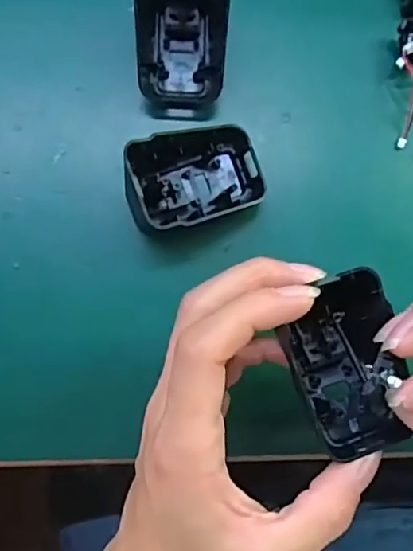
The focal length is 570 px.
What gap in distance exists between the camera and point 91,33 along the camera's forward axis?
1.033 ft

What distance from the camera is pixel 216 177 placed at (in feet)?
1.006

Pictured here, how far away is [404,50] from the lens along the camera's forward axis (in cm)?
30.2

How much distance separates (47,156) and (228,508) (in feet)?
0.652

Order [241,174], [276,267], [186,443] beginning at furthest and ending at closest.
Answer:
1. [241,174]
2. [276,267]
3. [186,443]

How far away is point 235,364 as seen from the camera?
259 millimetres

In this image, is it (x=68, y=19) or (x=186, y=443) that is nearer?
(x=186, y=443)

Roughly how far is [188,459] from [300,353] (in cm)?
6.9

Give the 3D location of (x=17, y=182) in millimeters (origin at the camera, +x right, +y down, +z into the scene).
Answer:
(-98, -48, 302)

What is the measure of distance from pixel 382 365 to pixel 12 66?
0.240 meters

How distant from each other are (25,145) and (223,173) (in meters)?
0.104

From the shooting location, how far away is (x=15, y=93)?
0.305 meters

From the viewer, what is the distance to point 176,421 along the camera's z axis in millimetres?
199

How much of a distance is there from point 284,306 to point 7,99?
0.198 metres

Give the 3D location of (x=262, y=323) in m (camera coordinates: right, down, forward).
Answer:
(0.019, 0.017, 0.195)

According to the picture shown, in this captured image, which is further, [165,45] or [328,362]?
[165,45]

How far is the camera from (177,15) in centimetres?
30.3

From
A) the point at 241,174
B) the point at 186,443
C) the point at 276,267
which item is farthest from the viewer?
the point at 241,174

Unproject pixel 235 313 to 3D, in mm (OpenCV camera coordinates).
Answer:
(10, 13, 193)

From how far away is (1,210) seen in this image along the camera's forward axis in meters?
0.302

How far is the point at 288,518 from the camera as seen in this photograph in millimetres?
207

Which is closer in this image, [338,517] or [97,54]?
[338,517]
